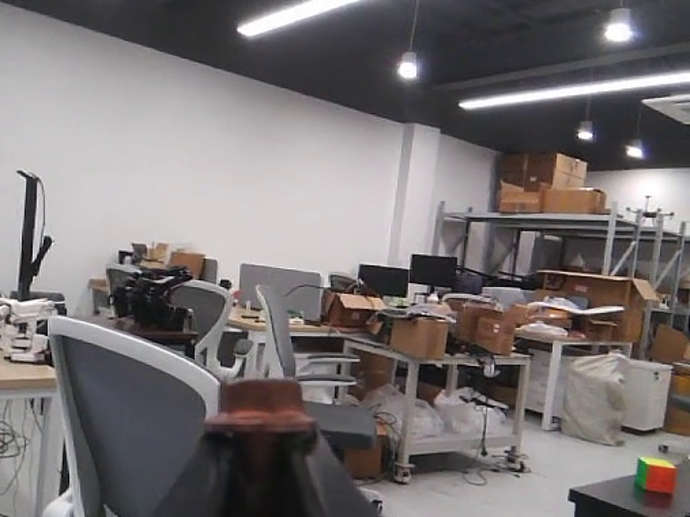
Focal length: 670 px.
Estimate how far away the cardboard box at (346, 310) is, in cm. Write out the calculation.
Real size ≈ 25.9 cm
Edges: (325, 308), (373, 313)
Apparent size = √((373 - 325)² + (313 - 308)²) = 48 px
Distance = focal length · real size / apparent size = 670 · 25.9 / 48 = 361.5 cm
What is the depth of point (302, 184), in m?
5.620
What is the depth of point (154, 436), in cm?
110.3
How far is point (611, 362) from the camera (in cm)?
471.8
